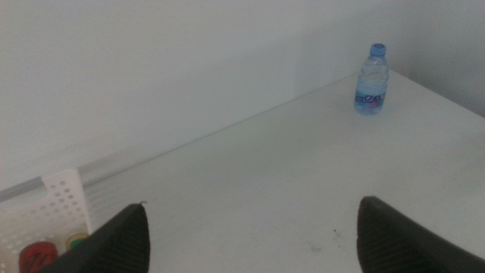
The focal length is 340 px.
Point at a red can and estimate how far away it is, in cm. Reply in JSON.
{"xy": [39, 253], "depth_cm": 53.4}
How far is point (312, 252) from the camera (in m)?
0.552
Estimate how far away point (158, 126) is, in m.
0.735
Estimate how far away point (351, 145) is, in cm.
71.6
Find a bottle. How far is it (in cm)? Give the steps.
Pixel: (371, 88)
Edges: (367, 114), (378, 43)
Apparent span = √((378 − 367)² + (114 − 43)²) = 72 px
Physical span ≈ 15.5 cm
Depth = focal length × physical span ÷ apparent span = 340 × 15.5 ÷ 72 = 73.2 cm
